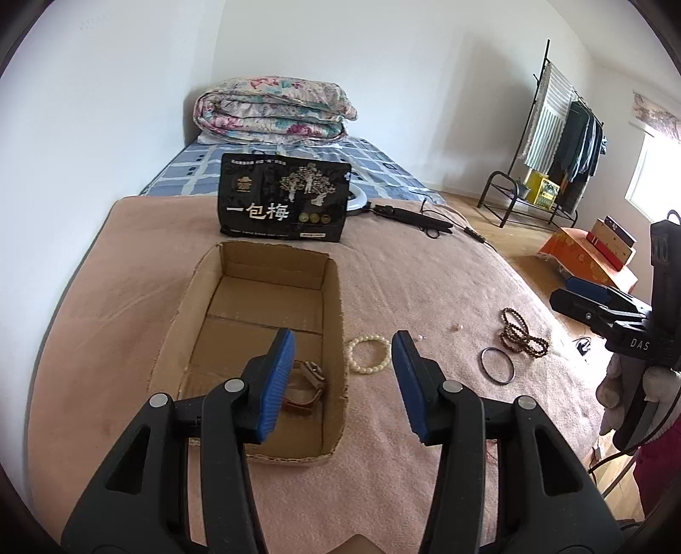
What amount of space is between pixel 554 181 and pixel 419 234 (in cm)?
227.3

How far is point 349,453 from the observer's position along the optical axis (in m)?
0.22

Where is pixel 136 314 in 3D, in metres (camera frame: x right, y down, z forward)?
(-0.279, 0.062, 0.273)

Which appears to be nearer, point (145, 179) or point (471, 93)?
point (145, 179)

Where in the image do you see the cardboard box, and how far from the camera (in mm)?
[332, 307], 312 mm

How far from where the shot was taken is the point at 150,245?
38.1 cm

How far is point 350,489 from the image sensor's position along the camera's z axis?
0.607 feet

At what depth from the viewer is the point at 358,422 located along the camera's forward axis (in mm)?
244

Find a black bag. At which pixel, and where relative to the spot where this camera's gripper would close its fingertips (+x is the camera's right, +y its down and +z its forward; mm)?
(284, 198), offset (-101, -159, 316)

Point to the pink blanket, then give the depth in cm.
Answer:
(404, 273), 46.9 cm

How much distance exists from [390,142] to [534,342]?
1679 millimetres

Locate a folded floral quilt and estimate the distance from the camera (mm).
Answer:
(273,111), 977 mm

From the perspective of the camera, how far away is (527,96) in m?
1.54

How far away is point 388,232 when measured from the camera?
22.95 inches

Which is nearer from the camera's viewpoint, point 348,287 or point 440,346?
point 440,346

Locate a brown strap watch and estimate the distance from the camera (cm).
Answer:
[307, 386], 26.5 cm

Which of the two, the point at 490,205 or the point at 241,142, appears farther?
the point at 490,205

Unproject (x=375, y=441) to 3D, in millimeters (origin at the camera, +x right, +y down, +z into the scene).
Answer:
(36, 180, 230)

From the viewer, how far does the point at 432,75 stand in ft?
4.57

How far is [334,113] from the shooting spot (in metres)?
1.05

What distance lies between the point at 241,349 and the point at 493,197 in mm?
2506

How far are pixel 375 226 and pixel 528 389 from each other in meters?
0.46

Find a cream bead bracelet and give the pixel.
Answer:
[368,354]
